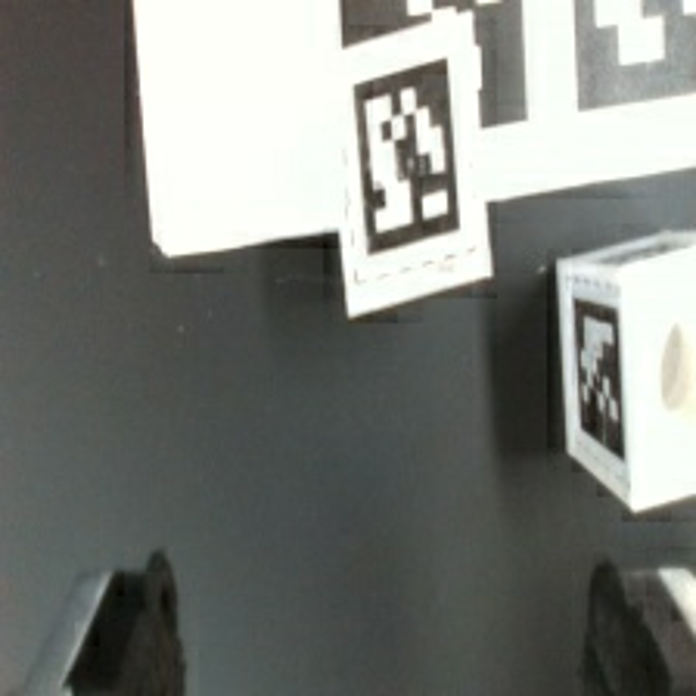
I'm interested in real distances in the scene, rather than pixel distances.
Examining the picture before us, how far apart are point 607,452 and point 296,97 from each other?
9.1cm

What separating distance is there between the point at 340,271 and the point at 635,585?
0.08 meters

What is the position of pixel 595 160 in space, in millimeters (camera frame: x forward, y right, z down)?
(132, 65, -28)

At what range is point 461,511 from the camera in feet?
0.45

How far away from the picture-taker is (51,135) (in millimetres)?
125

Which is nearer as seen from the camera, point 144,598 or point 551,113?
point 144,598

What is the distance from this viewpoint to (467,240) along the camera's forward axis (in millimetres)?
103

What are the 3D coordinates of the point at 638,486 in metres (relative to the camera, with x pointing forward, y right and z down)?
(0.107, 0.062, 0.018)

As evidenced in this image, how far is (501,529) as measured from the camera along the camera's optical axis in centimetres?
13.8

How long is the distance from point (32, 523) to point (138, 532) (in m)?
0.03

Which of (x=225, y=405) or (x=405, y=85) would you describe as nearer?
(x=405, y=85)

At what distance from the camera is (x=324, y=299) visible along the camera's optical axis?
13.1 centimetres

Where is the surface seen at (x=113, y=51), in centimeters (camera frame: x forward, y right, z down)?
(12.5, -6.1, -4.2)

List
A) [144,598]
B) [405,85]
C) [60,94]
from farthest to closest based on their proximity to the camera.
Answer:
[60,94] → [405,85] → [144,598]

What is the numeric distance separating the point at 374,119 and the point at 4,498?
113 millimetres

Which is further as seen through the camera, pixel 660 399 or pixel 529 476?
pixel 529 476

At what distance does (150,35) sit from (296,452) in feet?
0.23

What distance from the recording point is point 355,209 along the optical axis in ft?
0.33

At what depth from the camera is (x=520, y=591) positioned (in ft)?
0.46

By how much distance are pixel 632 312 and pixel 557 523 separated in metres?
0.05

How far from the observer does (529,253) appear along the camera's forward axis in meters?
0.13

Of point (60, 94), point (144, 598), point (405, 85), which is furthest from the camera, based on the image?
point (60, 94)

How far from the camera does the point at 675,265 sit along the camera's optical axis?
105mm
